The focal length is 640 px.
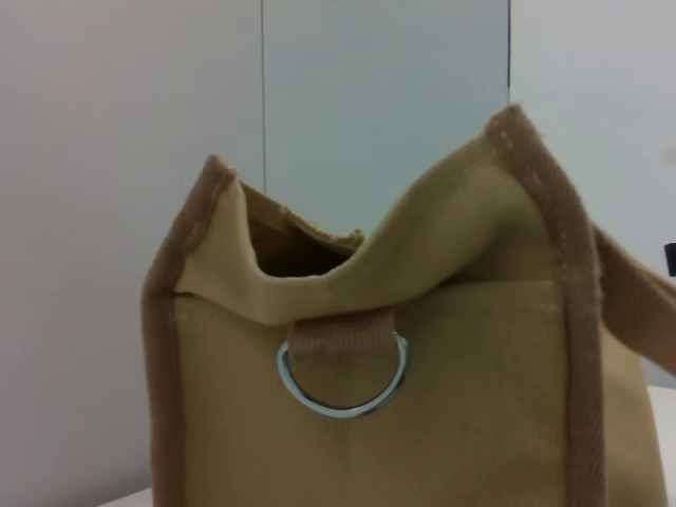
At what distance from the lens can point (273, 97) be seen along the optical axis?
0.55 m

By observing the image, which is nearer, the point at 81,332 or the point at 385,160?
the point at 81,332

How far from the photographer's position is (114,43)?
0.45 metres

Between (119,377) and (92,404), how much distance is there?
27 mm

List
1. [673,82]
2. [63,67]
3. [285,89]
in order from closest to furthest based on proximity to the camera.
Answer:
[63,67] < [285,89] < [673,82]

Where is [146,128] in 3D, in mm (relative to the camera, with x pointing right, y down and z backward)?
(-136, -94, -476)

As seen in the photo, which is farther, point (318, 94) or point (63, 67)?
point (318, 94)

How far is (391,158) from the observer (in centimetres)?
66.5

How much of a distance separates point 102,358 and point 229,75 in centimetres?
24.1

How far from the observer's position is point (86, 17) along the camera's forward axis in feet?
1.42

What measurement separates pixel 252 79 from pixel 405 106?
7.68 inches

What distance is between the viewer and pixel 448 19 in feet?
2.32

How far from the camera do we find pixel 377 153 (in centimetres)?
65.0

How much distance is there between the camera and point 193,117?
0.50 m

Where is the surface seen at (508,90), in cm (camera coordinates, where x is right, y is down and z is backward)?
(22.0, -20.6, -80.3)

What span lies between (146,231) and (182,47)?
0.14 m

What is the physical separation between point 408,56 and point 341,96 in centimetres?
10.7

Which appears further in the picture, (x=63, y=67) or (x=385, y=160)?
(x=385, y=160)

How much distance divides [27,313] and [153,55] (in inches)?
7.98

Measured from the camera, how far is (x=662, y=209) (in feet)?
2.45

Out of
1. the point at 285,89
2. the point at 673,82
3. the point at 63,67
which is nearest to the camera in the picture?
the point at 63,67

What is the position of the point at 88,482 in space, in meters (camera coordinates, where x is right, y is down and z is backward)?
(-0.175, 0.163, -0.467)

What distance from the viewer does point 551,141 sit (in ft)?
2.57
